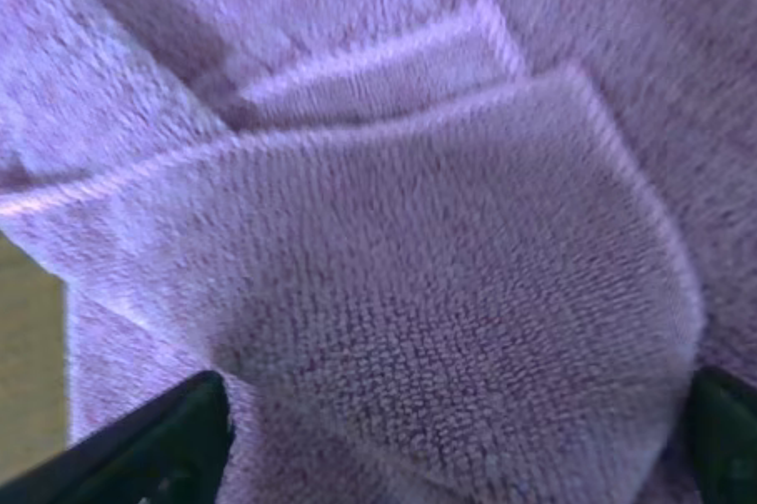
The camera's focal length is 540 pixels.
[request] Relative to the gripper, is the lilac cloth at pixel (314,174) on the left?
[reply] yes
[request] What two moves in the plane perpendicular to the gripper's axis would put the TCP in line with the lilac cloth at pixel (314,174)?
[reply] left: 0.026 m and up: 0.035 m
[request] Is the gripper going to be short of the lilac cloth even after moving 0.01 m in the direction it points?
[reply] yes
